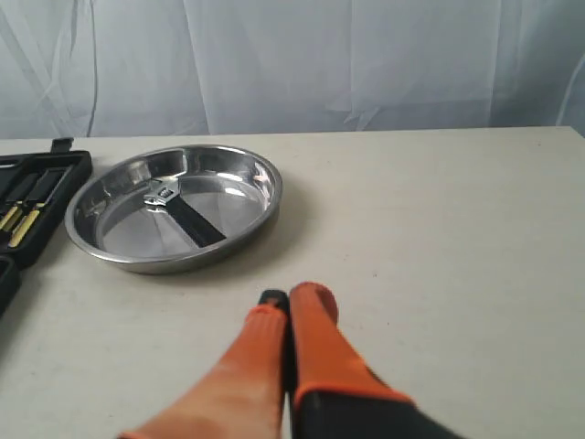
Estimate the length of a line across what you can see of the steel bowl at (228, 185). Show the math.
Real size ≈ 21.8 cm
Edges: (70, 235), (282, 182)
Size in the image = sqrt((282 - 70)^2 + (235 - 182)^2) = 219 px
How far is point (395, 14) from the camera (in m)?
0.64
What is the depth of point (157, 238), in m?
0.49
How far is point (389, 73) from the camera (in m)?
0.69
